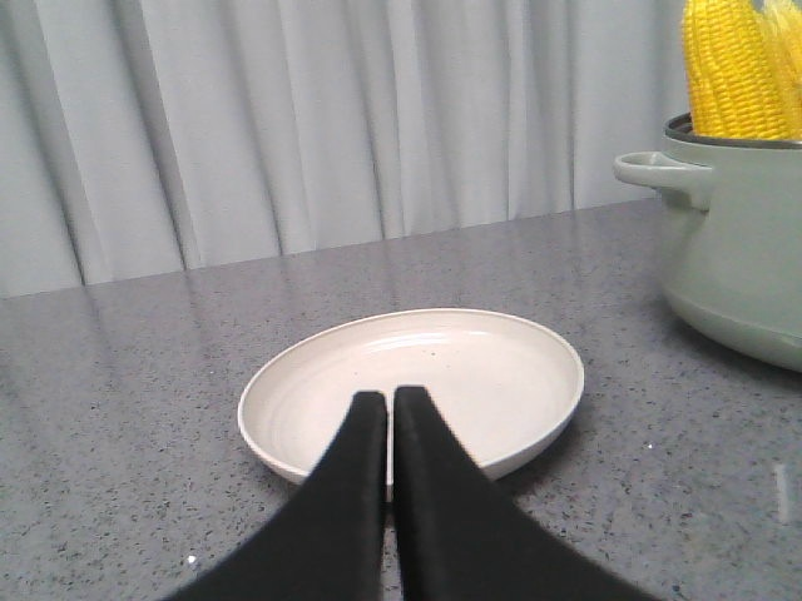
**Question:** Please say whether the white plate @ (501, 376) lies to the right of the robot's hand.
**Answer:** yep

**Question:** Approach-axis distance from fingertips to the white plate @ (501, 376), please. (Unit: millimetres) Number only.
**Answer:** 237

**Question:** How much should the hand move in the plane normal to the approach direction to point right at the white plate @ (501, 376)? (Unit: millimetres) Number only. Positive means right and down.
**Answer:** [76, 130]

